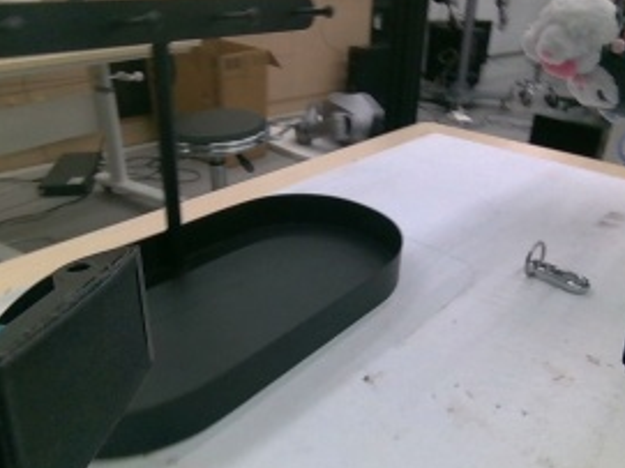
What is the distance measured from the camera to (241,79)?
2265 mm

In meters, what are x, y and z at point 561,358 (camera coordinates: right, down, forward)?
(0.158, 0.079, 0.308)

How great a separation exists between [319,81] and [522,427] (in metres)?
3.346

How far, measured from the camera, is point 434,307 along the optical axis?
0.357 m

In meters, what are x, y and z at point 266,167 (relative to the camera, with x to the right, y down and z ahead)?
(-0.221, -0.323, 2.443)

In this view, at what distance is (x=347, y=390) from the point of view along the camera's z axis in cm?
28.5

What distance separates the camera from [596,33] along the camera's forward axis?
317mm

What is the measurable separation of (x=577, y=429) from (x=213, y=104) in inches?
87.20

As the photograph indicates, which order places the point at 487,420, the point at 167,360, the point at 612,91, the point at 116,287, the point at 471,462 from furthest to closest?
1. the point at 612,91
2. the point at 167,360
3. the point at 487,420
4. the point at 471,462
5. the point at 116,287

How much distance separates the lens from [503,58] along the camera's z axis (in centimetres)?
452.2

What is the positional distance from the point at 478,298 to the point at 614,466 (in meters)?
0.148

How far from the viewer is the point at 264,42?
2995 millimetres

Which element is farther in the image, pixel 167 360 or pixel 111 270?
pixel 167 360

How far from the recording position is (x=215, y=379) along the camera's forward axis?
0.251 m

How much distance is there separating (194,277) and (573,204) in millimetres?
401

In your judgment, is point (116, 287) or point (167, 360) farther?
point (167, 360)

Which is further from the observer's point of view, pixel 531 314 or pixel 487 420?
pixel 531 314

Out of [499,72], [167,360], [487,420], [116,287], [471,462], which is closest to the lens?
[116,287]

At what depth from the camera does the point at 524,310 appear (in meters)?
0.354

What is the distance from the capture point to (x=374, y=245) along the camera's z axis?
0.429m

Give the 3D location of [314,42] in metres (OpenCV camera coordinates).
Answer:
(0.017, -1.240, 3.255)

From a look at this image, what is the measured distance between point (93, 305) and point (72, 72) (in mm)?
2056

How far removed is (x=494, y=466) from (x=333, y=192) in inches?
13.66
